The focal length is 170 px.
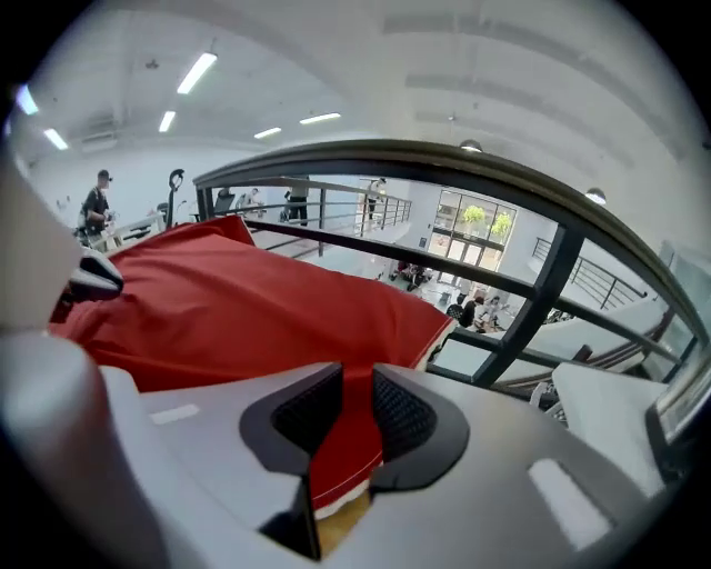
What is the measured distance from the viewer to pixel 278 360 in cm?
14.0

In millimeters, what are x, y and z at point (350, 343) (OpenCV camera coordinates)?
(-6, 61, 165)

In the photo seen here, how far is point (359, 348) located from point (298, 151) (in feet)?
1.570

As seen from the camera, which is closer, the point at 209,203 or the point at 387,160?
the point at 387,160

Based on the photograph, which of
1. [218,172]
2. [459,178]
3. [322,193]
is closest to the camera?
[459,178]

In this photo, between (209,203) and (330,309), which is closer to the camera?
(330,309)

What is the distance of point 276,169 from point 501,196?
0.567m

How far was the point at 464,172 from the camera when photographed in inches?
9.62

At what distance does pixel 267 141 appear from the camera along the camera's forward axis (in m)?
4.604

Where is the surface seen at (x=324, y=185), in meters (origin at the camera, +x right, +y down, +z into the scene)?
(-0.360, -1.133, 1.741)

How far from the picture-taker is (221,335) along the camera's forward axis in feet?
0.484

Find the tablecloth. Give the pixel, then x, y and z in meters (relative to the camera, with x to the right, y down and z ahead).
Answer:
[222,311], at (-0.164, 0.034, 0.173)

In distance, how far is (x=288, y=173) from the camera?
0.415 metres

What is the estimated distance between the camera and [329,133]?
412.9cm

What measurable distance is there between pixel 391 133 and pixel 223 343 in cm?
445.5

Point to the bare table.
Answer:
(339, 525)

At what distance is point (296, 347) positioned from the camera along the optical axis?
0.508 ft

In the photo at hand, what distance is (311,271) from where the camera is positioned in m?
0.278

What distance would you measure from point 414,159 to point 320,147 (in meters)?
0.226
